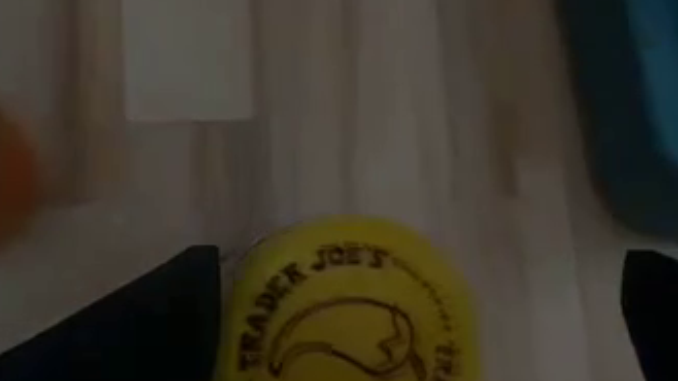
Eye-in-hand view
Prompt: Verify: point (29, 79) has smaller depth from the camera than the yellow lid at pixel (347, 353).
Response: no

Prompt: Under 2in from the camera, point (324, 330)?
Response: no

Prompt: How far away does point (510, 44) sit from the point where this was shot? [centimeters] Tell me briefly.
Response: Looking through the camera, point (510, 44) is about 26.0cm away.

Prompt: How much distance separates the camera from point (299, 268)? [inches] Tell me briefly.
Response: Measured from the camera, point (299, 268) is 4.5in away.

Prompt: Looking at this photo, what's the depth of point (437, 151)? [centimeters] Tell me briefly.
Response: From the viewpoint of this photo, point (437, 151) is 24.5cm away.

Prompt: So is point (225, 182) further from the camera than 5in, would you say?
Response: yes

